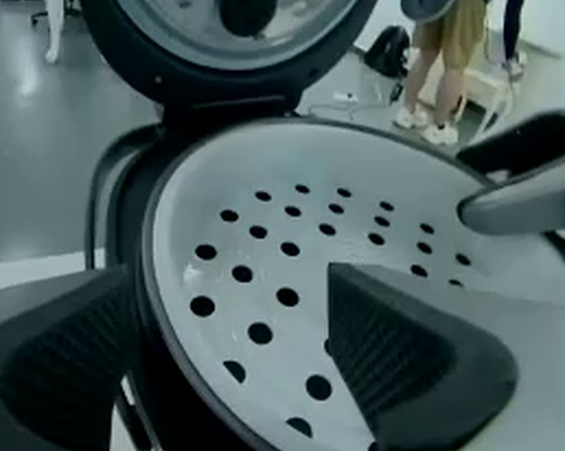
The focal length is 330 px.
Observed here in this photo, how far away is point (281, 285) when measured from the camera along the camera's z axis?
14.8cm

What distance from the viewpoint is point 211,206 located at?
0.144 m

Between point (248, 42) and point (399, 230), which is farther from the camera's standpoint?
point (248, 42)

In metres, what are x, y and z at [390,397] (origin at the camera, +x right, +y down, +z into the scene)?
(0.026, 0.042, 0.080)

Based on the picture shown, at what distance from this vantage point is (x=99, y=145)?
1.374 m

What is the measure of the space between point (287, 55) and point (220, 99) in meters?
0.067

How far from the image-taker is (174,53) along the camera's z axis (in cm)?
17.2

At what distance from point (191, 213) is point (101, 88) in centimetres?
203.6

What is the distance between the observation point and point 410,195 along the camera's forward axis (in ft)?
0.621

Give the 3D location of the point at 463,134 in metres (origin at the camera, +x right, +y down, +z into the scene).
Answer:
(1.352, -0.593, 2.280)

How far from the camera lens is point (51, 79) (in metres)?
1.607

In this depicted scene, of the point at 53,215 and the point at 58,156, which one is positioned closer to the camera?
the point at 53,215

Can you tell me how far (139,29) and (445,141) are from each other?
2292 millimetres

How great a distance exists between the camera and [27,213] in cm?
103.9

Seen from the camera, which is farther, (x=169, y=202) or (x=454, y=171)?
(x=454, y=171)

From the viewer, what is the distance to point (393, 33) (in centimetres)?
287.5

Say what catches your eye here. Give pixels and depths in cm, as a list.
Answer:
- tray (277, 226): 15.9 cm

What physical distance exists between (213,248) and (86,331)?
7.5 centimetres
